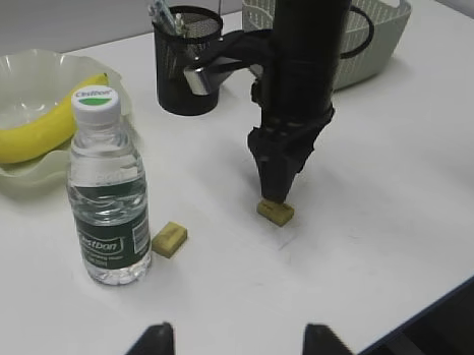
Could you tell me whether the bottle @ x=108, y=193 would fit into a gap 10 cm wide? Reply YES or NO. YES
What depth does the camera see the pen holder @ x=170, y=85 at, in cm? Approx. 59.4 cm
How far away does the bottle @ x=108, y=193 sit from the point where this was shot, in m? Approx. 0.359 m
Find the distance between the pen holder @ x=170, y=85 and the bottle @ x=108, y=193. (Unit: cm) Approx. 27.5 cm
